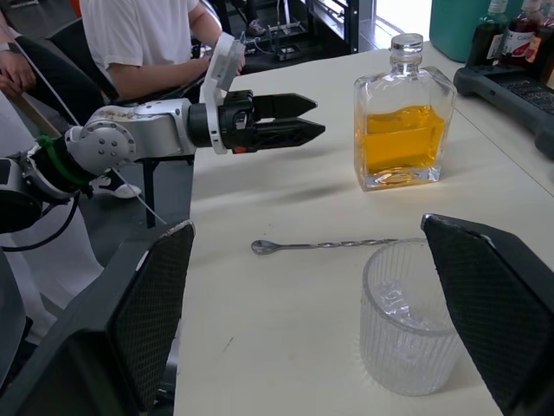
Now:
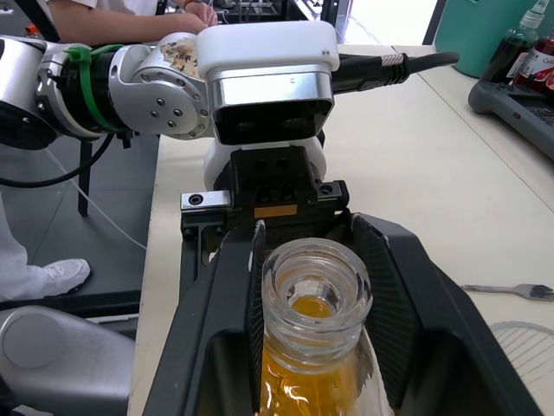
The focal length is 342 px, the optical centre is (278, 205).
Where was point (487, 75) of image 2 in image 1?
[470, 60]
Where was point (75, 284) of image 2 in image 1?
hidden
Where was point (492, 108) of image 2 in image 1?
[472, 90]
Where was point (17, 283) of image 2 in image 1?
hidden
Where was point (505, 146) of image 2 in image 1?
[486, 121]
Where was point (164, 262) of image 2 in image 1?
[199, 244]
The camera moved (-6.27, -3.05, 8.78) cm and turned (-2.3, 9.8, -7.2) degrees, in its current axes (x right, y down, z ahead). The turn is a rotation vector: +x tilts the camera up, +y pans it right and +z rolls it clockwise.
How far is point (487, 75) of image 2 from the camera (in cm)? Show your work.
In image 1: (470, 60)
Lens distortion: small
With the camera's turn undone = (470, 60) rotated by (2.3, -9.8, 7.2) degrees = (417, 76)
Shift in x = 417 − 487 = -70 px
Pixels from centre = 417 − 278 = 139 px
Depth = (focal length × move right − pixels from centre × move ahead) / shift = (342 × (-6.27) − 139 × 8.78) / (-70) = (-2144.34 − 1220.42) / (-70) = -3364.76 / (-70) = 48.1 cm
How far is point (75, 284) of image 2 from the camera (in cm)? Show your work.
In image 1: hidden, so can't triangulate
Estimated depth ≈ 104.2 cm
